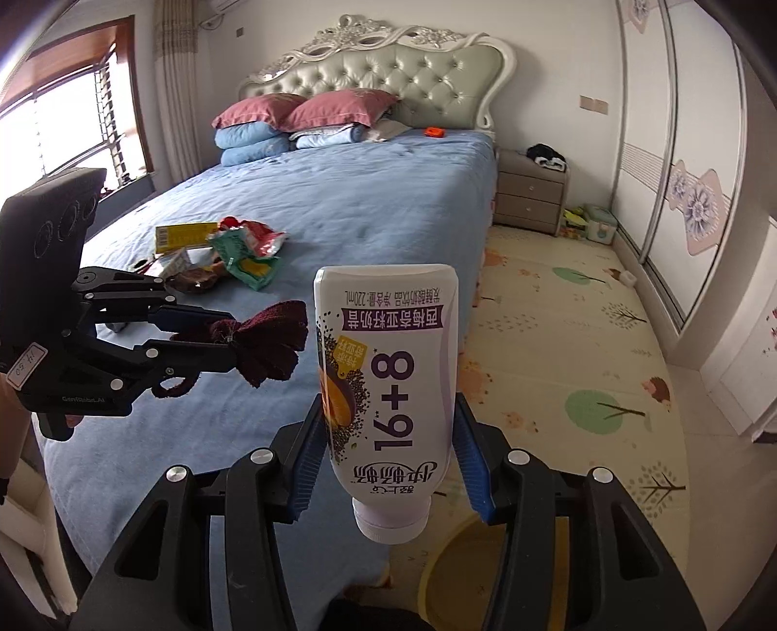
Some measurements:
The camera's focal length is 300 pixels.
Of the blue bed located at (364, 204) and the patterned play mat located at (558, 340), which sits deeper in the scene?
The patterned play mat is further.

Can you tell how far the white yogurt-drink bottle is from the camera, in centimetres?
Approximately 9.3 centimeters.

Test: the white yogurt-drink bottle width greater than 3 centimeters? Return a boolean.
True

The bin or the strap: which one is nearer the camera?
The nearer one is the strap.

what's the real distance the blue bed to the bin located at (456, 548)
Report lengths in centimetres.
Estimated: 72.5 centimeters.

